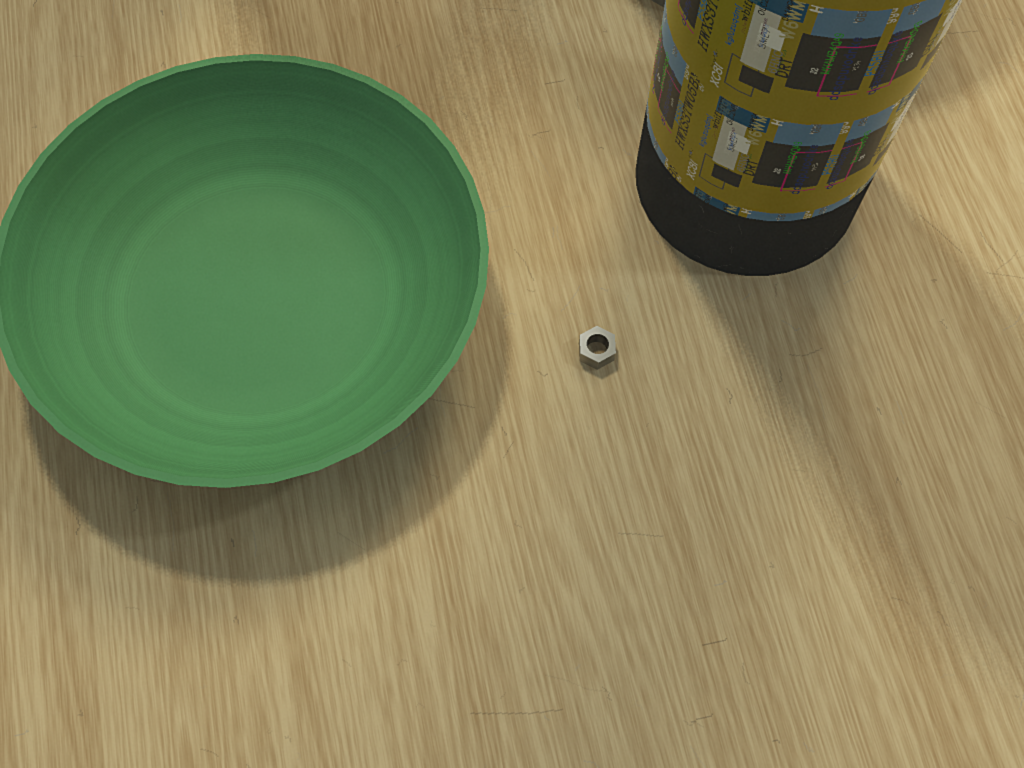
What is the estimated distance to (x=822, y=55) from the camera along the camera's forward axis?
0.355 m

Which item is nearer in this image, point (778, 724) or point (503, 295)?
point (778, 724)

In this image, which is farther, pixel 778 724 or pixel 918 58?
pixel 778 724

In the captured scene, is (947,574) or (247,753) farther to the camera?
(947,574)

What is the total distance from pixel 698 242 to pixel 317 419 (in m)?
0.155

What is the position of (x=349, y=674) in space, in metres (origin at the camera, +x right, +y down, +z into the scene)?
(-0.054, 0.096, 0.411)

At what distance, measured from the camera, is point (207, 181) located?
0.479m

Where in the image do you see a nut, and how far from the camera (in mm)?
[601,338], 458 mm

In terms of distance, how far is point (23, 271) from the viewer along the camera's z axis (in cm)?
43.9

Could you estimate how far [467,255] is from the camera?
1.454 feet

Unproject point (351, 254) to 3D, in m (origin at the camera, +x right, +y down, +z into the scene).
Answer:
(-0.061, -0.049, 0.470)

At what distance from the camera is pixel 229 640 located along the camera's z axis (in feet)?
1.361

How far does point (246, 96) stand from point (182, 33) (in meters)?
0.066

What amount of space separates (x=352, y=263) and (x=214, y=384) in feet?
0.225

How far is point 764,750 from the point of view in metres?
0.403

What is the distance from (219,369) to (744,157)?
0.653 ft

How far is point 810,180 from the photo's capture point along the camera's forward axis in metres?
0.414

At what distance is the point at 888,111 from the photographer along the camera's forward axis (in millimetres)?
391
